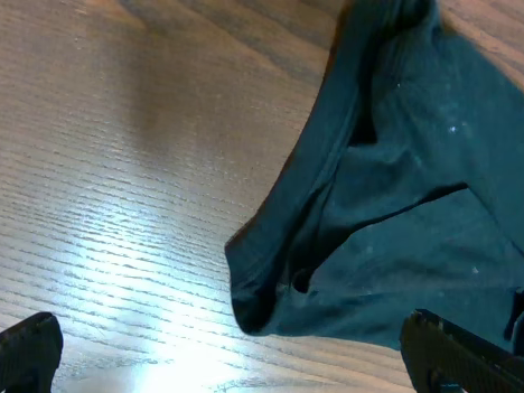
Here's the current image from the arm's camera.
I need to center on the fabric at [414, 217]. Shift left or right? Right.
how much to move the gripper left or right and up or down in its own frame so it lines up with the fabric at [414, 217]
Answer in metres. Move 0.113 m right and 0.035 m down.
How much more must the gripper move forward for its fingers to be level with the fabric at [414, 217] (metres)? 0.127 m or so.
